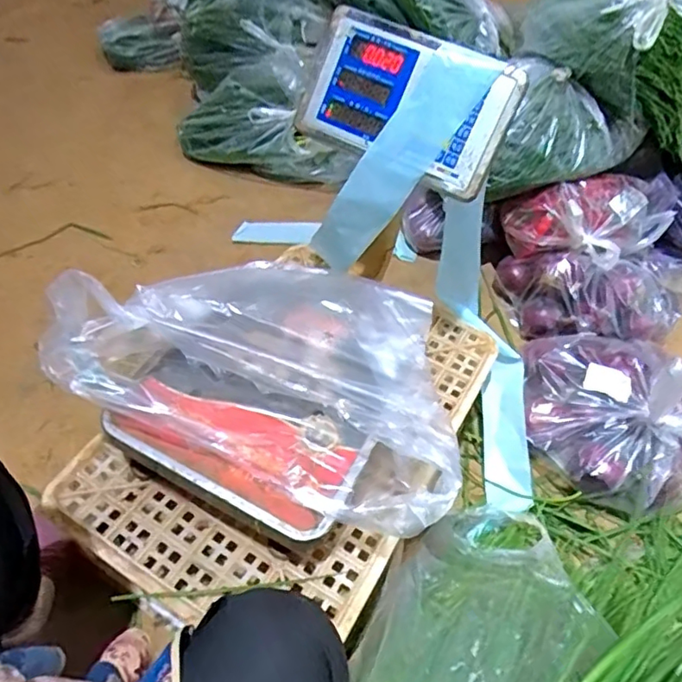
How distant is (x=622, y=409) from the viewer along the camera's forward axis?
89.8cm

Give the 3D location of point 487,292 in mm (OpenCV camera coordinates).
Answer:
(305, -102, 1171)

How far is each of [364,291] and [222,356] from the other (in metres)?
0.189

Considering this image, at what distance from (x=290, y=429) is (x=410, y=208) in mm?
681

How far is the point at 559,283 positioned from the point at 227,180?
775 mm

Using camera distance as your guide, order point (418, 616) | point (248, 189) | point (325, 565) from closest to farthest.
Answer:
1. point (418, 616)
2. point (325, 565)
3. point (248, 189)

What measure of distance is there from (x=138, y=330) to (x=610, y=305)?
83.9 cm

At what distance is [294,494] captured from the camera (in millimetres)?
601

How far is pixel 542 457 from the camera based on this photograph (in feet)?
3.127

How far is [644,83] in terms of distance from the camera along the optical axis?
91.9cm

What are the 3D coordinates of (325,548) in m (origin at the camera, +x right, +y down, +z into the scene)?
(-0.019, 0.249, 0.675)

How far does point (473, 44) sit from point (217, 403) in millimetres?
953

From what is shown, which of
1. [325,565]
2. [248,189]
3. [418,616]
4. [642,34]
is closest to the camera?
[418,616]

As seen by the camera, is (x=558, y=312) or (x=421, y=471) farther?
(x=558, y=312)

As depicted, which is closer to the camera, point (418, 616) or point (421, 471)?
point (418, 616)

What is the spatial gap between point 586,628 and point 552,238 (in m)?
0.719

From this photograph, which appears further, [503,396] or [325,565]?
[503,396]

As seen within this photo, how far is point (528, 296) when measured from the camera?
1096mm

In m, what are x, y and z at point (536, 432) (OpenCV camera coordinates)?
(0.314, 0.148, 0.903)

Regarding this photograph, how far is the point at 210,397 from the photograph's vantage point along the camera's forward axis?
67.2cm

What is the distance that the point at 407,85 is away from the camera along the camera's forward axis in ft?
2.086

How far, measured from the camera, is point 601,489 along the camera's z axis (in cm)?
86.9

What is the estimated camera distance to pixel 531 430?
35.63 inches
